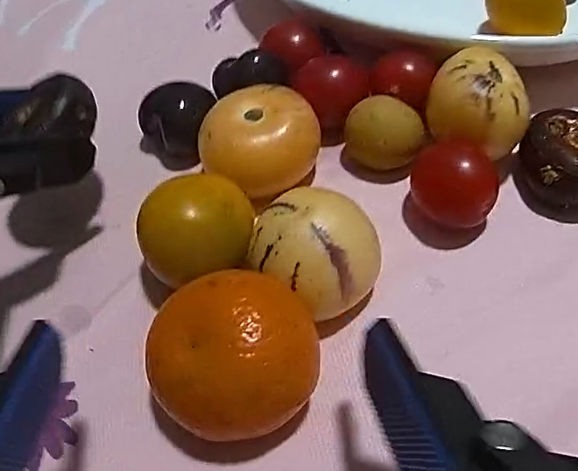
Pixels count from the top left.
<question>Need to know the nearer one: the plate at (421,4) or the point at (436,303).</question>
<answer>The point at (436,303)</answer>
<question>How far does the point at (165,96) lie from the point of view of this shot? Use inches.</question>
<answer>8.1 inches</answer>
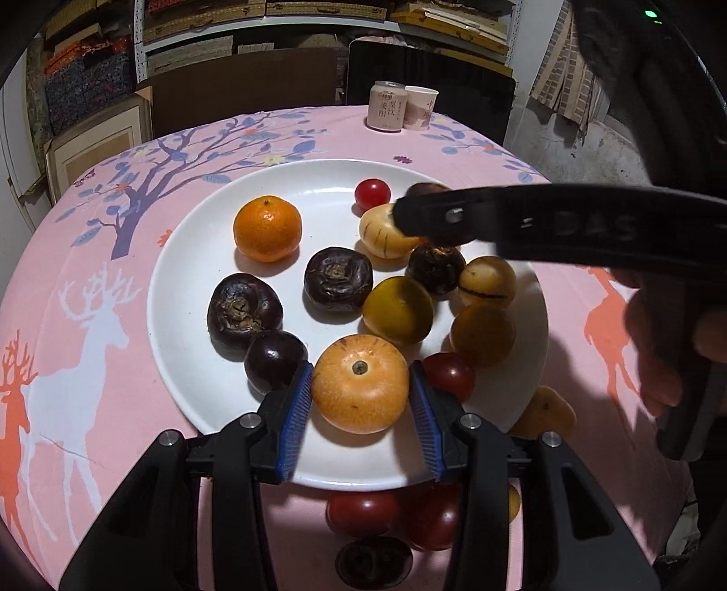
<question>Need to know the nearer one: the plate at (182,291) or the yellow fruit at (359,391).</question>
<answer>The yellow fruit</answer>
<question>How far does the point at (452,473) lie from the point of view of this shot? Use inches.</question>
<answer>2.4 inches</answer>
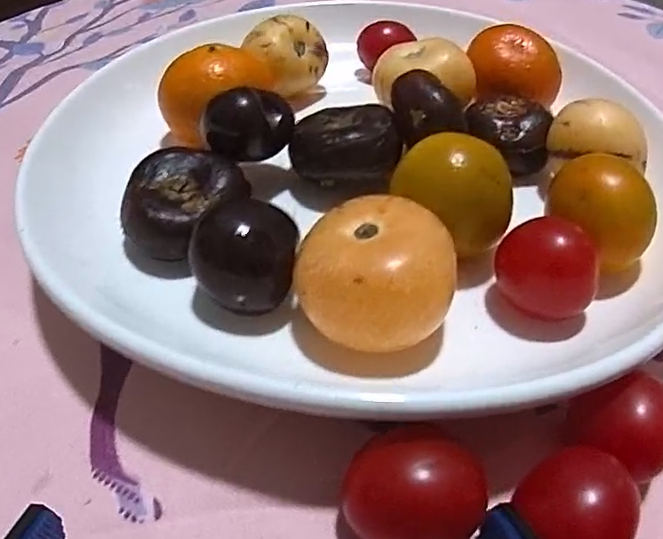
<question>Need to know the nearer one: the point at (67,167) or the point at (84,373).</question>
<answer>The point at (84,373)</answer>
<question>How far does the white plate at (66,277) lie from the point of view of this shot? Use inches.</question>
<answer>5.2 inches</answer>
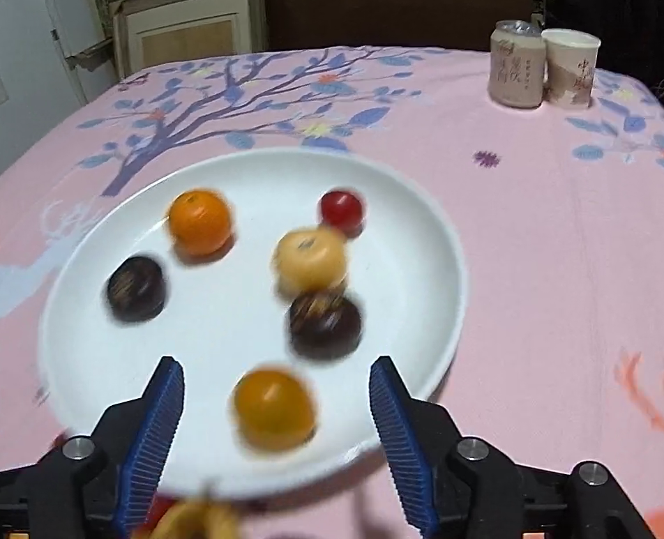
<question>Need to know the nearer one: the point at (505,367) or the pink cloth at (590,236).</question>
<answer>The point at (505,367)</answer>
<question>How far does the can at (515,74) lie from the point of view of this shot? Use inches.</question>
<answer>15.9 inches</answer>
